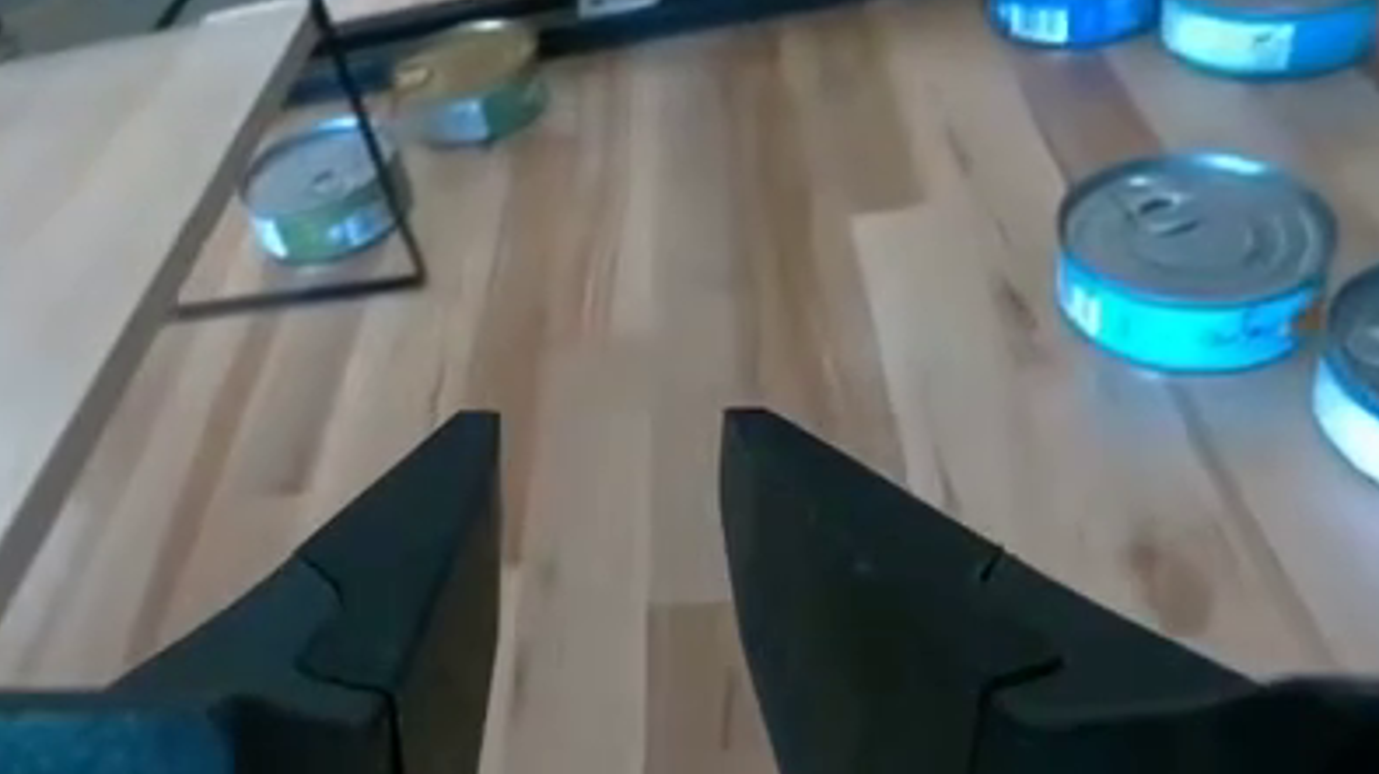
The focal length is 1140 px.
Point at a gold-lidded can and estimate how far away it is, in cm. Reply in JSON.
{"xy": [470, 82], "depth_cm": 62.6}
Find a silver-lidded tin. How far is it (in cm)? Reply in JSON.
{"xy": [1195, 229], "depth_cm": 39.0}
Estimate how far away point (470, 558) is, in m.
0.079
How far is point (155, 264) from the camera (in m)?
0.327
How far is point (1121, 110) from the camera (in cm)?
50.4
